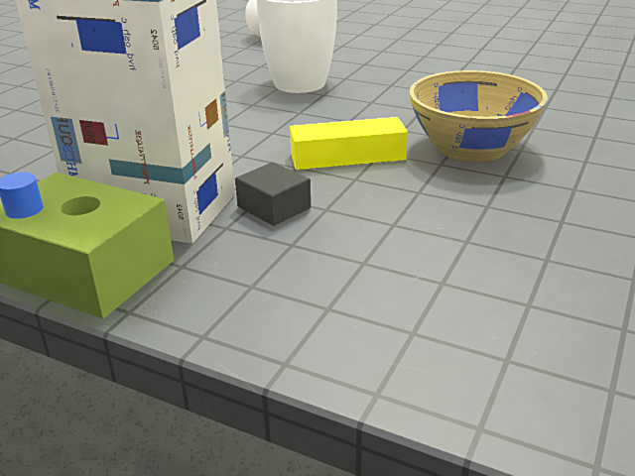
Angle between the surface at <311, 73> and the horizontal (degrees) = 76
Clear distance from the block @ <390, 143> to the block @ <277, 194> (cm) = 3
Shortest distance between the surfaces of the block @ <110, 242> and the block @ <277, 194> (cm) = 6
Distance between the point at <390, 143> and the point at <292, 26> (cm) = 14
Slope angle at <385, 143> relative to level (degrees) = 90
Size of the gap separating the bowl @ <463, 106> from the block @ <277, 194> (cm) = 9
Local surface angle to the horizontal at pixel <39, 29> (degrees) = 90
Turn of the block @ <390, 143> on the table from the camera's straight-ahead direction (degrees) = 82
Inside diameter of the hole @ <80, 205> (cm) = 2
